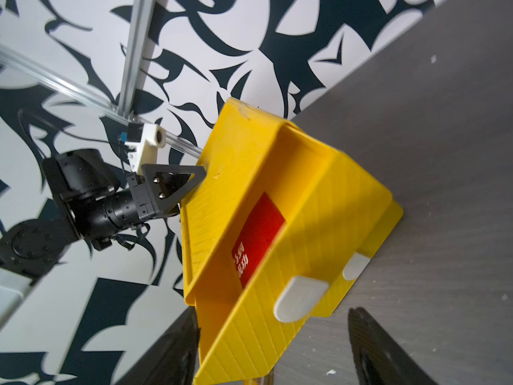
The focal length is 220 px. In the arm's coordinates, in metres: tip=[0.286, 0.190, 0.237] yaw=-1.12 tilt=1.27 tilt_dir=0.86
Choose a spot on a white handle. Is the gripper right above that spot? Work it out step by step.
White handle: at (298, 296)
Where the gripper would land: (466, 339)
Error right in the picture ≈ -0.033 m
Error up in the picture ≈ 0.018 m
Picture right, in the arm's axes = (cos(yaw), sin(yaw)) = (cos(-1.12), sin(-1.12)) = (0.436, -0.900)
Picture up, in the arm's axes = (-sin(yaw), cos(yaw)) = (0.900, 0.436)
Move = error right × picture right + error up × picture up = -0.033 × (0.436, -0.900) + 0.018 × (0.900, 0.436) = (0.002, 0.038) m
Target = tip + move = (0.286, 0.190) + (0.002, 0.038) = (0.288, 0.228) m
Distance to move = √(0.002² + 0.038²) = 0.038 m
Lined up (within 0.02 m)? 0.038 ≥ 0.02, so no
